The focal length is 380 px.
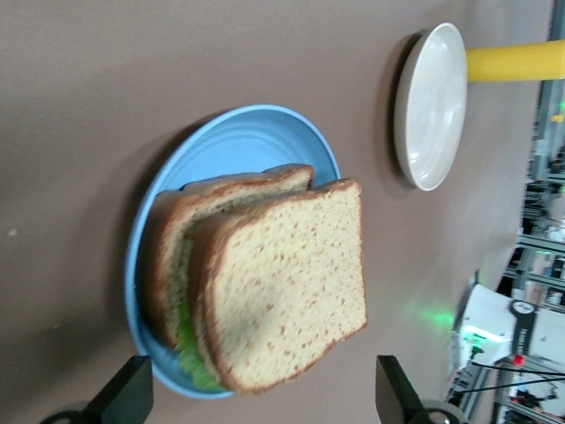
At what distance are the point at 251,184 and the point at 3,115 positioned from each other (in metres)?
0.134

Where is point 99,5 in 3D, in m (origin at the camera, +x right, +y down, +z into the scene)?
(-0.088, -0.099, 0.183)

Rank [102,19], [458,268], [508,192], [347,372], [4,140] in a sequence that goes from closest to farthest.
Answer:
1. [4,140]
2. [102,19]
3. [347,372]
4. [458,268]
5. [508,192]

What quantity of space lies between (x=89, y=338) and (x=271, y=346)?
0.100m

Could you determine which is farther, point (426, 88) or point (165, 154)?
point (426, 88)

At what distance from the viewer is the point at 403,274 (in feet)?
1.812

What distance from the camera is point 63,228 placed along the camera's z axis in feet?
0.614

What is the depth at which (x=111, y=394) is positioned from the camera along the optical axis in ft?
0.392

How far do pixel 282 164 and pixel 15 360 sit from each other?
202mm

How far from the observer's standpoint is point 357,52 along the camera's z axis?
1.175 ft

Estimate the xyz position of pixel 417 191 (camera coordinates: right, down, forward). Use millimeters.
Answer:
(195, -29, 541)

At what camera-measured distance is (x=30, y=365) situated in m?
0.186

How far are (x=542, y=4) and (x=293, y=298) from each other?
1164 mm

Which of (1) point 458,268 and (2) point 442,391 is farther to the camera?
(2) point 442,391

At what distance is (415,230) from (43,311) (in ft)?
1.610

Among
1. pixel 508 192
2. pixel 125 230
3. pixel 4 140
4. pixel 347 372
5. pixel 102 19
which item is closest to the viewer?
pixel 4 140

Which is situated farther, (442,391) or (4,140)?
(442,391)

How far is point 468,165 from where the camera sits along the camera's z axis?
71.9 cm

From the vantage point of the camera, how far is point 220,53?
24.1cm

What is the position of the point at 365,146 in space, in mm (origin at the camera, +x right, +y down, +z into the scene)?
(87, -69, 400)

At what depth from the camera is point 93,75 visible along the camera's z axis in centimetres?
18.6

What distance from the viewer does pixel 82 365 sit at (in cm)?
20.6

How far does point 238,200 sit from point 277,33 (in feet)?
0.424
